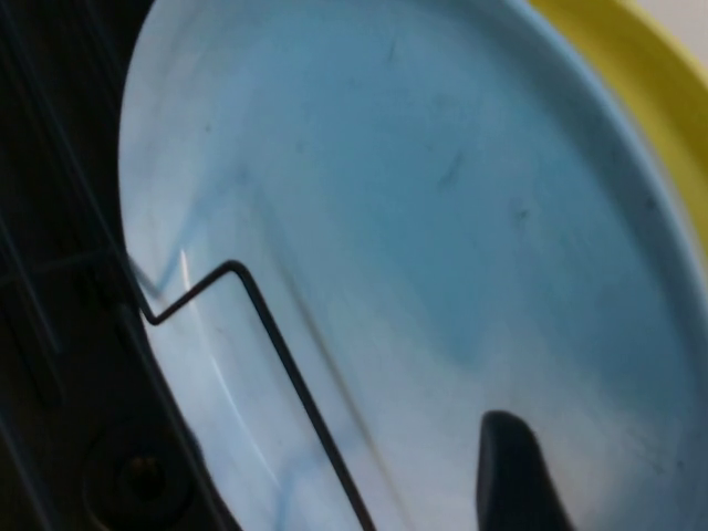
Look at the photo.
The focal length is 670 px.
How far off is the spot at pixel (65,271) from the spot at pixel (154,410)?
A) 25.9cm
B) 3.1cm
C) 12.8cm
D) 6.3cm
D) 6.3cm
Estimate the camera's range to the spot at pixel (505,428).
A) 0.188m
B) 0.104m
B) 0.104m
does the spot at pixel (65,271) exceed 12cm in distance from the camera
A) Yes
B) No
A) Yes
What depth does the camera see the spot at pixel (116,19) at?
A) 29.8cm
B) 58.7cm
A) 29.8cm
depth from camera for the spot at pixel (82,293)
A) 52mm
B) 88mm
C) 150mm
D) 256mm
D) 256mm
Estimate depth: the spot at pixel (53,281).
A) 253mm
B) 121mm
A) 253mm
